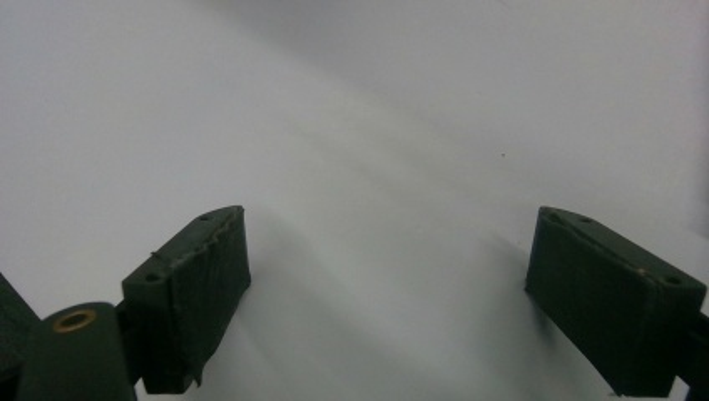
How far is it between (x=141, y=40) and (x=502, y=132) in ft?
0.487

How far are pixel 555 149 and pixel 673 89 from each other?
0.190 feet

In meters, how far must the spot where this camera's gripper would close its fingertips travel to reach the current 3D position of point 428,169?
0.024

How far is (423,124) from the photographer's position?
128 millimetres

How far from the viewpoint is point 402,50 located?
145mm

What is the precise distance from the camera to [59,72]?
142 millimetres

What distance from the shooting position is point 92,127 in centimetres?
12.9

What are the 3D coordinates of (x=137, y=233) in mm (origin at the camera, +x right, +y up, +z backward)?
(-65, -10, -110)

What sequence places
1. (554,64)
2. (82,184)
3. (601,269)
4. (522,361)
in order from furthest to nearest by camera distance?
(554,64) > (82,184) > (522,361) > (601,269)

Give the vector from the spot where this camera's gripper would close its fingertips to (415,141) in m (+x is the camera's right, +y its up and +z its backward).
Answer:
(0.012, 0.027, -0.012)

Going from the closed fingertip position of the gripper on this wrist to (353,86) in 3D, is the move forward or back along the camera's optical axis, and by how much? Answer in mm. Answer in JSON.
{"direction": "forward", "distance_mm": 24}

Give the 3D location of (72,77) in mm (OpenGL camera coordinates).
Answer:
(-110, 48, -141)

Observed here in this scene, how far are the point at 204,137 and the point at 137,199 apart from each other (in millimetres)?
29

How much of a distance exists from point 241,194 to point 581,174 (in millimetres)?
110

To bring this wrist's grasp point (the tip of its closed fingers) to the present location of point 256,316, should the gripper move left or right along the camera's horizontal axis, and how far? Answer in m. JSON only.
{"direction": "left", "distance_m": 0.035}

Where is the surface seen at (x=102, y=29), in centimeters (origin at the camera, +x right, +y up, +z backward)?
(-10.7, 7.3, -15.4)

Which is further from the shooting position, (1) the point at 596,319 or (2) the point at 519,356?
(2) the point at 519,356

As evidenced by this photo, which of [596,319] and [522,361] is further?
[522,361]

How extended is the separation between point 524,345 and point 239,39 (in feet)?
0.491

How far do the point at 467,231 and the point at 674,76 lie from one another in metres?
0.110

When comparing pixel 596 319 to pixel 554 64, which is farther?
pixel 554 64

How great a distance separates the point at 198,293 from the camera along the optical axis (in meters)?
0.066

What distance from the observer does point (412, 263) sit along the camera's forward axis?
10.5cm

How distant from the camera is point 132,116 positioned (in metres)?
0.131

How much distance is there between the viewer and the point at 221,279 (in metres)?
0.075

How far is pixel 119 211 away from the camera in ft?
0.371

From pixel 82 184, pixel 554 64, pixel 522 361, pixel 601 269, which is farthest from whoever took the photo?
pixel 554 64
